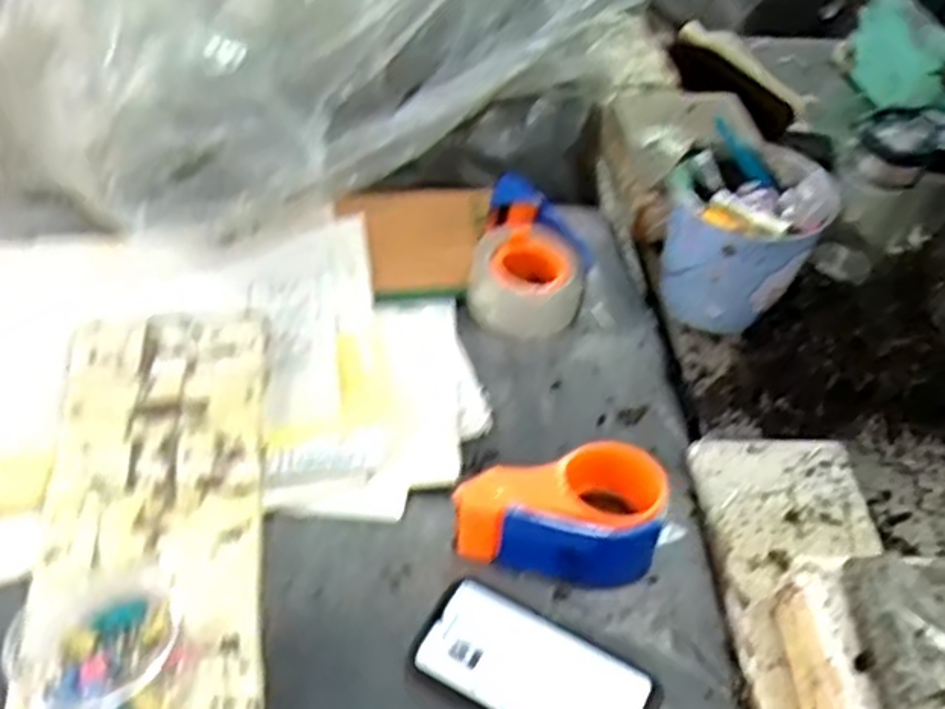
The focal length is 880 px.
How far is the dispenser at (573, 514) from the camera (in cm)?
66.8
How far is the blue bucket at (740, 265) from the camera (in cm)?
88.0
